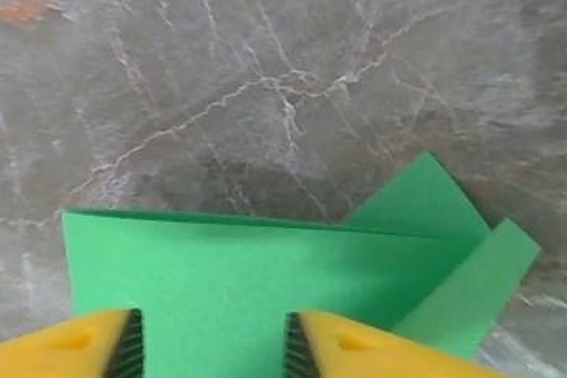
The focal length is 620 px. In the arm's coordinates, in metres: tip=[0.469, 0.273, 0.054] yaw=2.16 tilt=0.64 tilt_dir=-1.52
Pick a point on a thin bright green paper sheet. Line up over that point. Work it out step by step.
Thin bright green paper sheet: at (416, 266)
Where the gripper would land: (287, 279)
Error right in the image ≈ 0.022 m
Error up in the image ≈ 0.006 m
Image right, in the arm's axes = (cos(yaw), sin(yaw)) = (cos(2.16), sin(2.16)) = (-0.556, 0.831)
Image up, in the arm's axes = (-sin(yaw), cos(yaw)) = (-0.831, -0.556)
Move = error right · image right + error up · image up = 0.022 · (-0.556, 0.831) + 0.006 · (-0.831, -0.556) = (-0.017, 0.015) m
Goal = tip + move = (0.469, 0.273) + (-0.017, 0.015) = (0.452, 0.288) m
Distance to move = √((-0.017)² + 0.015²) = 0.023 m
Lined up already (within 0.02 m)? 0.023 ≥ 0.02, so no
